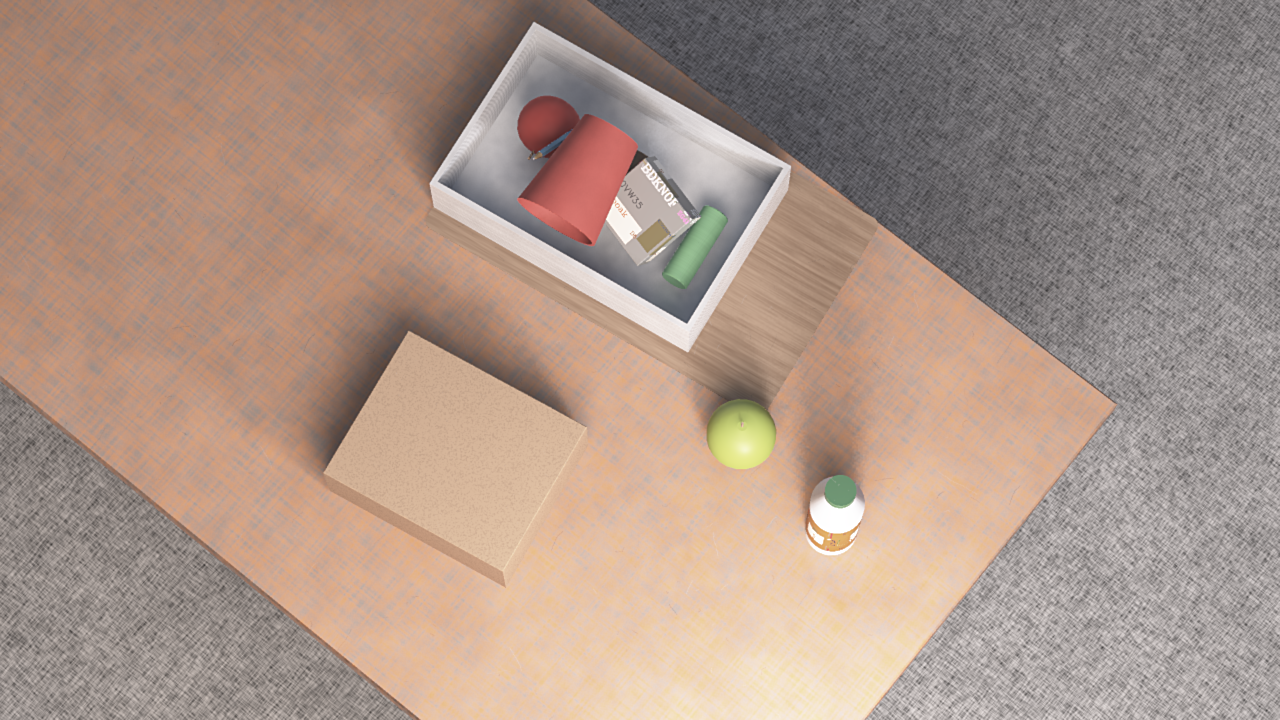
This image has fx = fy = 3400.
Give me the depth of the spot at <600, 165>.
3.33 meters
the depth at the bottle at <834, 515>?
3.23 meters
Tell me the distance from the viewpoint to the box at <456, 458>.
3.31 meters
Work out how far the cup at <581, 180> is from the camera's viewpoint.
3.32 meters
